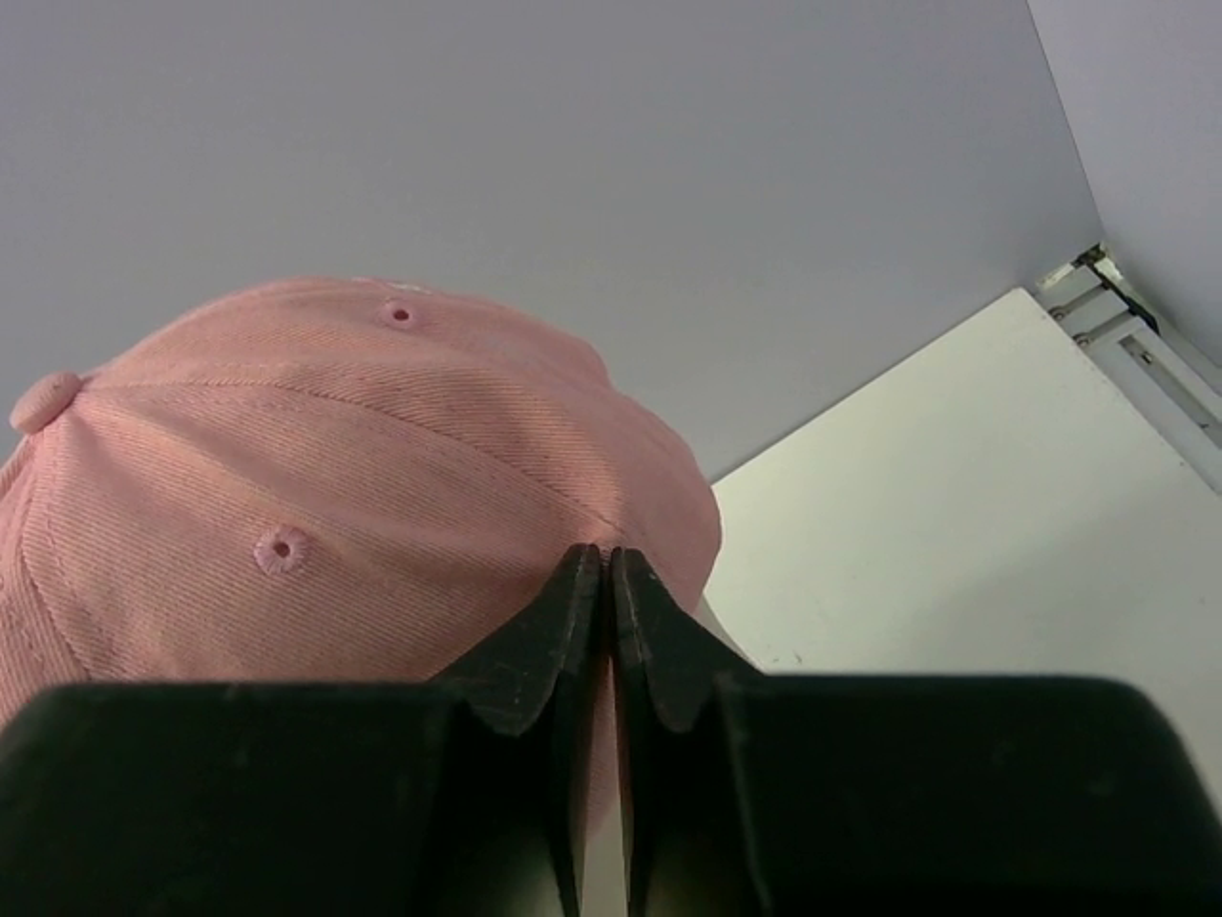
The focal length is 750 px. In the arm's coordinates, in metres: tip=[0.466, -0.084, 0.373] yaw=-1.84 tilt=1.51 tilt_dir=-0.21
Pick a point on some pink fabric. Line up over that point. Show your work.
Pink fabric: at (329, 478)
Where the gripper would land: (592, 550)
Offset right in the picture ≈ -0.019 m
Offset up in the picture ≈ 0.001 m
Picture right, in the arm's axes = (cos(yaw), sin(yaw)) = (cos(-1.84), sin(-1.84)) = (-0.266, -0.964)
Picture up, in the arm's axes = (-sin(yaw), cos(yaw)) = (0.964, -0.266)
Move = offset right * picture right + offset up * picture up = -0.019 * (-0.266, -0.964) + 0.001 * (0.964, -0.266) = (0.006, 0.018) m
Goal = tip + move = (0.466, -0.084) + (0.006, 0.018) = (0.472, -0.066) m
Distance to move = sqrt(0.006^2 + 0.018^2) = 0.019 m
Lined up before moving (within 0.02 m)? 0.019 < 0.02, so yes
